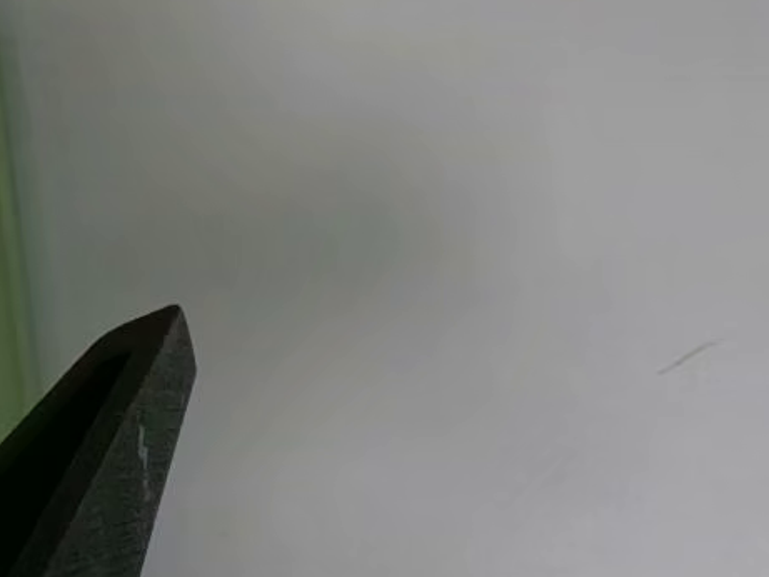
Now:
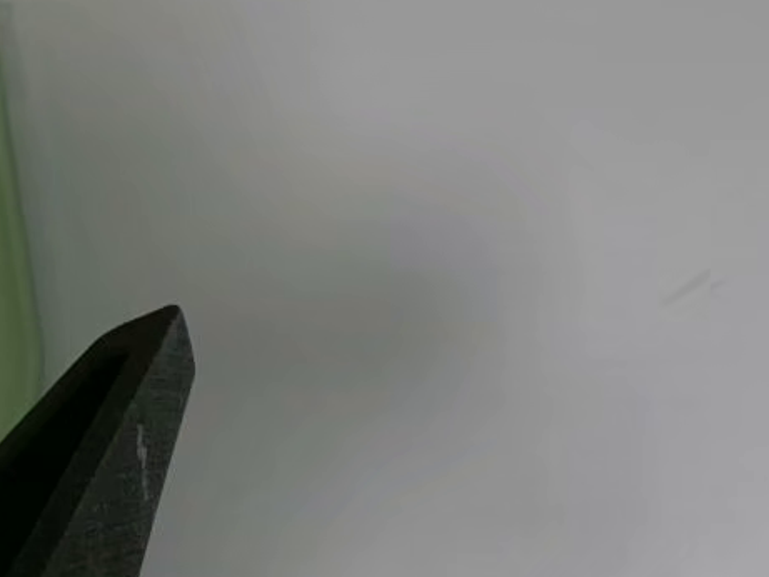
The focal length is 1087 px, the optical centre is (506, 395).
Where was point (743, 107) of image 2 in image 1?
[743, 182]
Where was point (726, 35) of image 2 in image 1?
[731, 110]
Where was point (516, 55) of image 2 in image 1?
[523, 120]
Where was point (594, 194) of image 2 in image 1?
[593, 262]
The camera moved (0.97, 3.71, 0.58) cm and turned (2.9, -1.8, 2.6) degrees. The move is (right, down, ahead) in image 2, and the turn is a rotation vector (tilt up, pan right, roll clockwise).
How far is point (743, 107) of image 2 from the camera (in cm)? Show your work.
Match in image 1: (743, 182)
Lens distortion: small
With the camera's turn undone = (743, 182) rotated by (-2.9, 1.8, -2.6) degrees = (768, 226)
Disparity in y = 226 - 107 = 119 px
Pixels from centre = 226 - 395 = -169 px
Depth = (focal length × move down - pixels from centre × move ahead) / disparity = (1087 × 3.71 - (-169) × 0.58) / 119 = (4032.77 - (-98.02)) / 119 = 4130.79 / 119 = 34.7 cm
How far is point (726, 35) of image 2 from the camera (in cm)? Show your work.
Match in image 1: (731, 110)
Lens distortion: small
With the camera's turn undone = (731, 110) rotated by (-2.9, 1.8, -2.6) degrees = (752, 156)
Disparity in y = 156 - 35 = 121 px
Pixels from centre = 156 - 395 = -239 px
Depth = (focal length × move down - pixels from centre × move ahead) / disparity = (1087 × 3.71 - (-239) × 0.58) / 121 = (4032.77 - (-138.62)) / 121 = 4171.39 / 121 = 34.5 cm
